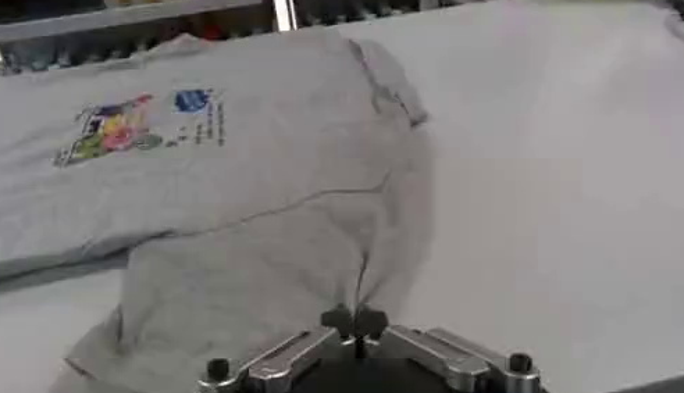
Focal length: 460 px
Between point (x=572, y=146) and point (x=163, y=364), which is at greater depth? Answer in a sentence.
In this photo, of point (x=572, y=146) and point (x=163, y=364), the more distant one is point (x=572, y=146).
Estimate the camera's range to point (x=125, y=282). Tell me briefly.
Along the camera's viewing axis, point (x=125, y=282) is 268 millimetres out.
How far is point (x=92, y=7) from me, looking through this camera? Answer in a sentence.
The distance from the camera to point (x=92, y=7) comes out to 1256 millimetres.
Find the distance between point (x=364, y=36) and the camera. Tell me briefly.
The photo places point (x=364, y=36) at a depth of 605 millimetres.
